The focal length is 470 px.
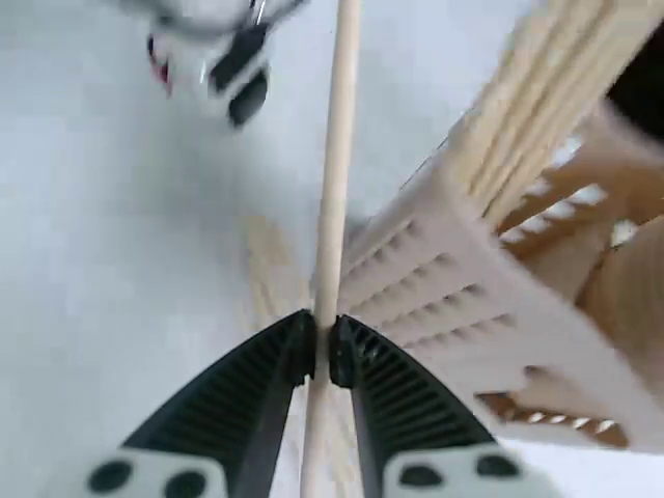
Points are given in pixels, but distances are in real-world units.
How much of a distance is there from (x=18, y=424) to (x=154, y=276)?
0.098 meters

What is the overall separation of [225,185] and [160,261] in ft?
0.214

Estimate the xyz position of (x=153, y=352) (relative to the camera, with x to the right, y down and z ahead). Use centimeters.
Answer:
(-9.7, 6.2, 26.4)

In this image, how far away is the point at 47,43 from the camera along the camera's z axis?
0.989ft

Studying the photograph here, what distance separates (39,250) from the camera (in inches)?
10.34

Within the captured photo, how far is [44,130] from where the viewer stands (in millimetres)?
284

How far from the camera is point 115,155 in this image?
29.2 centimetres

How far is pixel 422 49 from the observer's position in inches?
15.81

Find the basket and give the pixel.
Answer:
[436,280]

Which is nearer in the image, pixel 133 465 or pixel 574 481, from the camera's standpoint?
pixel 133 465

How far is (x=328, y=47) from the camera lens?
37.0 centimetres

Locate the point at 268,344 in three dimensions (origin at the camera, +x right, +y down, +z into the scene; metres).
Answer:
(-0.014, 0.025, 0.114)

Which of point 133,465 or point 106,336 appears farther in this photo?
point 106,336

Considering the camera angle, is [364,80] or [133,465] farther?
[364,80]

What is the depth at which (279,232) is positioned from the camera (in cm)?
31.0

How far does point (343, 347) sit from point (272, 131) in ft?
0.795

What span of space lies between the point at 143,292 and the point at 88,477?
0.212m

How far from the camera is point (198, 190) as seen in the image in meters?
0.302
